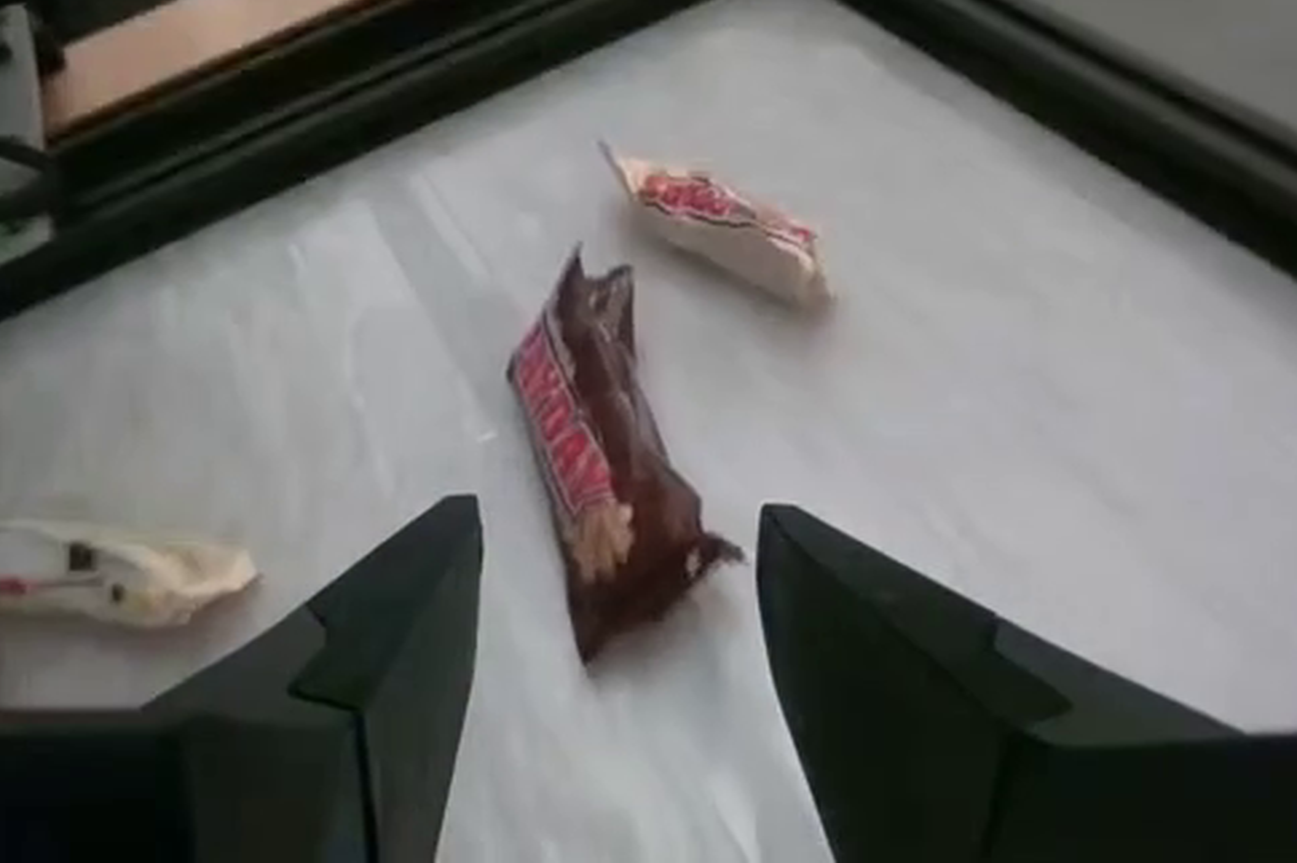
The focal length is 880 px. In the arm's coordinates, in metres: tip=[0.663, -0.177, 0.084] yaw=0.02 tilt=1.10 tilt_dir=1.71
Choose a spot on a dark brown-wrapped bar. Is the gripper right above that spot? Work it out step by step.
Dark brown-wrapped bar: pixel (601, 446)
Going straight down, the gripper lands at: (690, 725)
Error right in the picture ≈ -0.009 m
Error up in the picture ≈ 0.045 m
Picture right, in the arm's axes = (cos(yaw), sin(yaw)) = (cos(0.02), sin(0.02)) = (1.000, 0.020)
Picture up, in the arm's axes = (-sin(yaw), cos(yaw)) = (-0.020, 1.000)
Move = error right * picture right + error up * picture up = -0.009 * (1.000, 0.020) + 0.045 * (-0.020, 1.000) = (-0.010, 0.045) m
New position = tip + move = (0.663, -0.177) + (-0.010, 0.045) = (0.653, -0.132) m
Length of the move = sqrt((-0.010)^2 + 0.045^2) = 0.046 m
Lined up (within 0.02 m)? 0.046 >= 0.02, so no
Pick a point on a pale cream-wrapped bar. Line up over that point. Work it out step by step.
Pale cream-wrapped bar: pixel (722, 221)
Going straight down, the gripper lands at: (690, 725)
Error right in the picture ≈ 0.022 m
Error up in the picture ≈ 0.114 m
Picture right, in the arm's axes = (cos(yaw), sin(yaw)) = (cos(0.02), sin(0.02)) = (1.000, 0.020)
Picture up, in the arm's axes = (-sin(yaw), cos(yaw)) = (-0.020, 1.000)
Move = error right * picture right + error up * picture up = 0.022 * (1.000, 0.020) + 0.114 * (-0.020, 1.000) = (0.020, 0.114) m
New position = tip + move = (0.663, -0.177) + (0.020, 0.114) = (0.683, -0.063) m
Length of the move = sqrt(0.020^2 + 0.114^2) = 0.116 m
Lined up before moving (within 0.02 m)? 0.116 >= 0.02, so no
